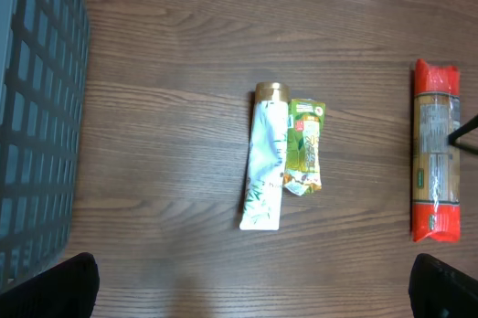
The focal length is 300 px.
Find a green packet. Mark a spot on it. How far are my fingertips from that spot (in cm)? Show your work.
Where the fingertips would meet: at (246, 270), depth ≈ 9.5 cm
Green packet: at (305, 109), depth ≈ 43.2 cm
Ahead = object depth - fingertip depth = 43.2 - 9.5 = 33.7 cm
Right of the fingertips ≈ 8.3 cm
Down from the fingertips ≈ -11.6 cm
Total distance = √(ahead² + right² + down²) = √(33.7² + 8.3² + (-11.6)²) = 36.6 cm
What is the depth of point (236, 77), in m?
0.457
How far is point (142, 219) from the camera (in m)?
0.414
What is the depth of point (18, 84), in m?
0.197
